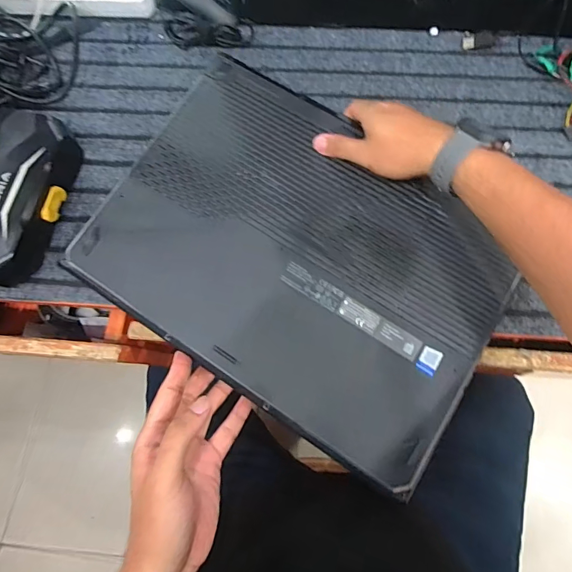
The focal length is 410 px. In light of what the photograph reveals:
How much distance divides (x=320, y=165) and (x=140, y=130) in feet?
0.751

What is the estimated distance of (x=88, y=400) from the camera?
3.895 ft

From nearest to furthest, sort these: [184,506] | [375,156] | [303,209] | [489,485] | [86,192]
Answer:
[184,506] → [375,156] → [303,209] → [86,192] → [489,485]

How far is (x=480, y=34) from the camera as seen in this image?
1.488 ft

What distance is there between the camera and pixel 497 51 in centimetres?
45.9

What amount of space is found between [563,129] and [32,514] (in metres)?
1.431

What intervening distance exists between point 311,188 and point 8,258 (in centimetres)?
30.3

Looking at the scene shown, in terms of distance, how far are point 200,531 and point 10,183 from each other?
37.0 centimetres

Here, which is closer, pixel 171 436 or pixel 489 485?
pixel 171 436

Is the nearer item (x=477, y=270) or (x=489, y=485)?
(x=477, y=270)

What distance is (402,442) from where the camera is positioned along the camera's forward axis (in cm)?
36.0

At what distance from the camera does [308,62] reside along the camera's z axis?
18.79 inches

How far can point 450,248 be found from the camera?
383mm

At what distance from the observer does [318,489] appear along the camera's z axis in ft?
1.508

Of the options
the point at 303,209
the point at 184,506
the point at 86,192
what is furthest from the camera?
the point at 86,192

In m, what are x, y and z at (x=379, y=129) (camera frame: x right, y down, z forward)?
(0.086, -0.144, 0.352)

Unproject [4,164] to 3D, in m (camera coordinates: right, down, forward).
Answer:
(-0.289, -0.128, 0.421)

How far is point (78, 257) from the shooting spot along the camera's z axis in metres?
0.413

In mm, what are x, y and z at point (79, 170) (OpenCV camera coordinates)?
(-237, -135, 466)

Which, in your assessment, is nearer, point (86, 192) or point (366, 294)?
point (366, 294)

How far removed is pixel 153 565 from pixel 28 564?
1.132 meters

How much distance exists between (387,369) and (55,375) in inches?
43.19

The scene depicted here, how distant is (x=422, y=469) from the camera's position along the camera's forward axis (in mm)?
354
